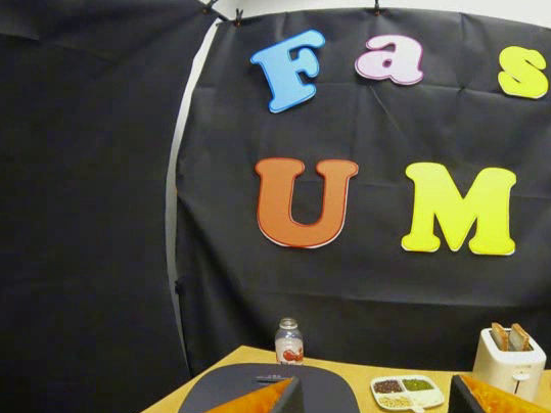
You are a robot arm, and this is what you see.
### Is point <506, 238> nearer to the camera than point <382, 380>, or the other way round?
point <382, 380>

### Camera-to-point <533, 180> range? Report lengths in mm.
775 mm

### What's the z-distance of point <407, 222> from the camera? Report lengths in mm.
905 mm

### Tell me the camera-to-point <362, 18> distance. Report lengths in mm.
1034 mm

